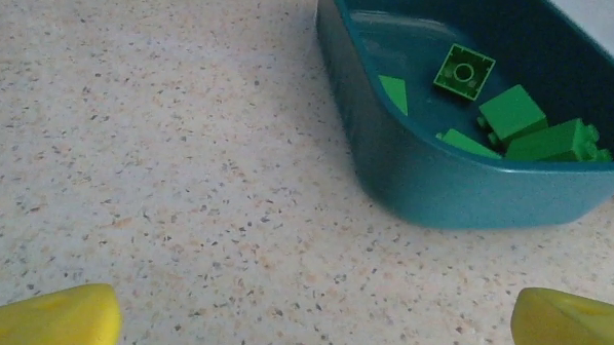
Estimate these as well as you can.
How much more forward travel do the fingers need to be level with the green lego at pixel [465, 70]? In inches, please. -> 8.6 in.
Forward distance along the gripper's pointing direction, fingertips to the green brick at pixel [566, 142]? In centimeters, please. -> 11.9 cm.
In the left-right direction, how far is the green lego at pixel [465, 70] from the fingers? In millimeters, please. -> Right: 107 mm.
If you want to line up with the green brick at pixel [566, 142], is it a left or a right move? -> Right.
